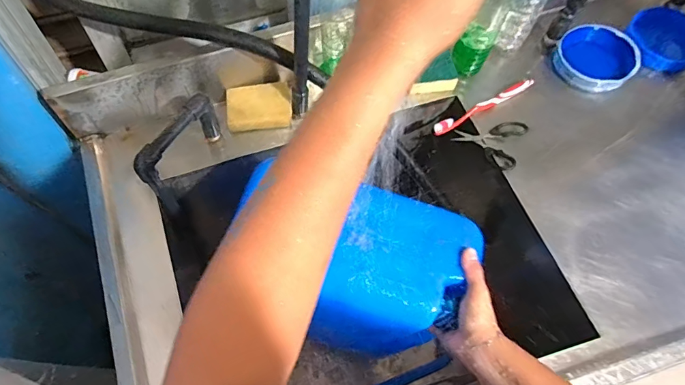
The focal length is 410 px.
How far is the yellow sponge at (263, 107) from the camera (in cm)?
66.1
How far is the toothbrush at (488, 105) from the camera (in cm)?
66.8
